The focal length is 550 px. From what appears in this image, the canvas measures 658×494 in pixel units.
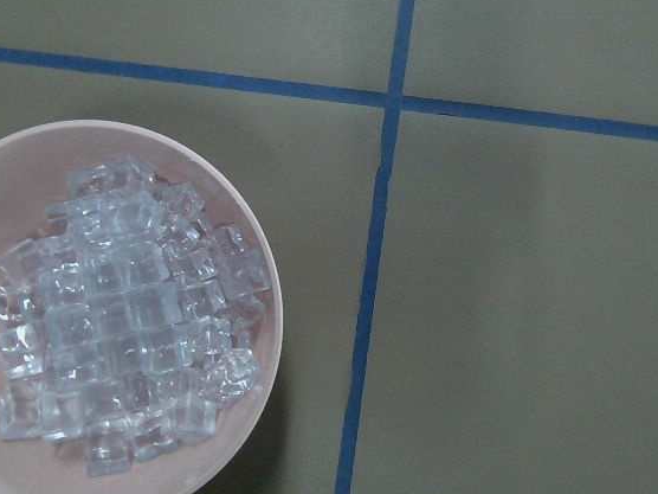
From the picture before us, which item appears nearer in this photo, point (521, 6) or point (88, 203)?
point (88, 203)

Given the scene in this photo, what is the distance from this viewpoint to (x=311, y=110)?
372 mm

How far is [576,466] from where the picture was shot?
34.9 centimetres

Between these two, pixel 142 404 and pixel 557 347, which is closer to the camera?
pixel 142 404

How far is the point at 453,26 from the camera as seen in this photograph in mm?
370

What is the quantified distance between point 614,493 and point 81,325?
0.35 meters

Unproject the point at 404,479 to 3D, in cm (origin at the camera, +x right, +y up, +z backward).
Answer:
(4.9, -15.2, -35.5)

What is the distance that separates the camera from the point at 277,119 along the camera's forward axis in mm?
373

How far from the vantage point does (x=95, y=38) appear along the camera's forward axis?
38.4cm

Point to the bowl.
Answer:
(268, 329)

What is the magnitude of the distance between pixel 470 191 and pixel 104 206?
0.23 m

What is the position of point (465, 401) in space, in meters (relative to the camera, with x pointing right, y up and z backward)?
(0.090, -0.101, -0.356)

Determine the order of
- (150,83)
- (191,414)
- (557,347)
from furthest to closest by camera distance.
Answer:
(150,83)
(557,347)
(191,414)

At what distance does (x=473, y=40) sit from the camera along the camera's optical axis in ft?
1.21

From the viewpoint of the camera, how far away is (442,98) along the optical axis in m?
0.37

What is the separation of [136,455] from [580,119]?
0.35m

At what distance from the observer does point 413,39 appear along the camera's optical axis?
37.1cm

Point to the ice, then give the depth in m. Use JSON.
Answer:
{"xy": [124, 316], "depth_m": 0.315}

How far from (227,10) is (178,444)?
0.929ft
